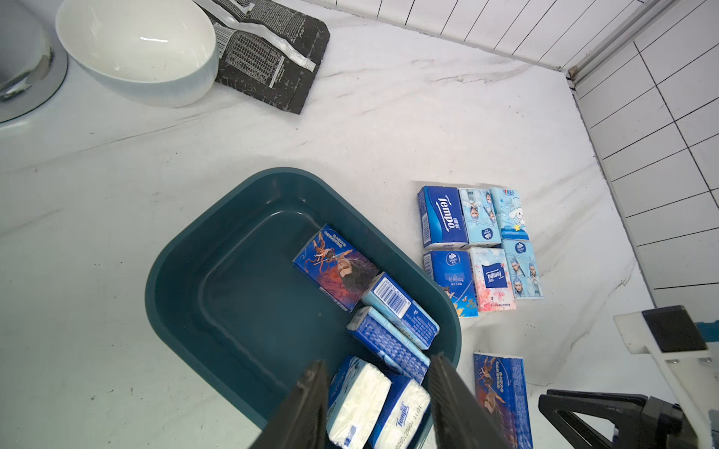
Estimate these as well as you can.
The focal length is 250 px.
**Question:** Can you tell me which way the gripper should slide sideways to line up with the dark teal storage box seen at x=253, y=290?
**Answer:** left

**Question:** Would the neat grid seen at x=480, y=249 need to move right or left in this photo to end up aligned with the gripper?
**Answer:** left

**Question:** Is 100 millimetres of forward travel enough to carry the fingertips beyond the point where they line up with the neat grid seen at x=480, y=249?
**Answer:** no

